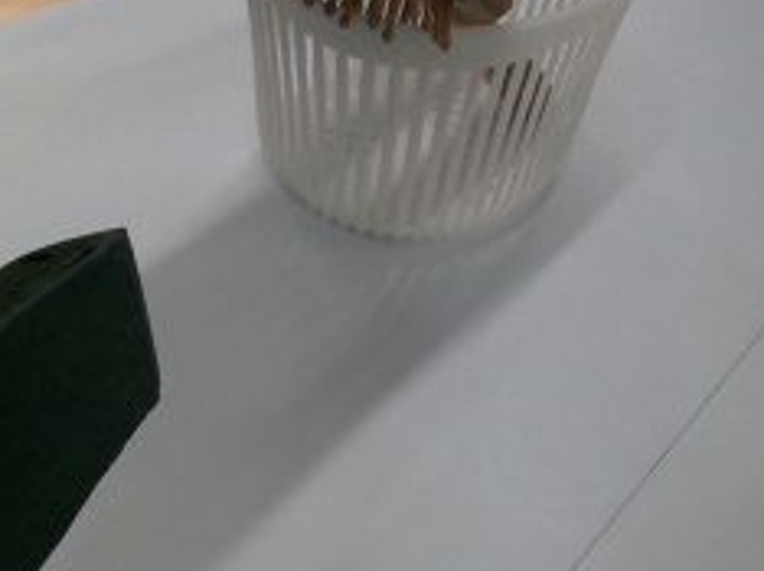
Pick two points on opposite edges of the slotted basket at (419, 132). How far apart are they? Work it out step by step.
Physical size ≈ 11.3 cm
Edges: (260, 113), (599, 64)
Apparent size = √((599 − 260)² + (113 − 64)²) = 343 px
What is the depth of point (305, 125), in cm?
22.2
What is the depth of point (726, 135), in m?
0.329
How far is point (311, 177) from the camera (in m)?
0.240
